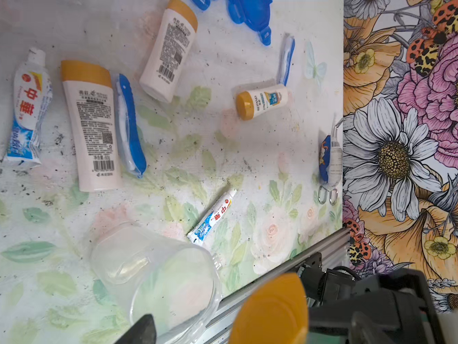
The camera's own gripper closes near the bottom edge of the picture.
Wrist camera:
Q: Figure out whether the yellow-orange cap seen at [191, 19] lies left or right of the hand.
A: left
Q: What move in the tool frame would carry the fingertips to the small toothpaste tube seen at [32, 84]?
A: left by 201 millimetres, up by 81 millimetres, forward by 165 millimetres
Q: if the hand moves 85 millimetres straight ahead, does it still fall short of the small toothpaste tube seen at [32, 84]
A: yes
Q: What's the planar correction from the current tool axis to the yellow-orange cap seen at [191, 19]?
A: left by 84 millimetres, up by 148 millimetres
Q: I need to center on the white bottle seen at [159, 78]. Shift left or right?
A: left
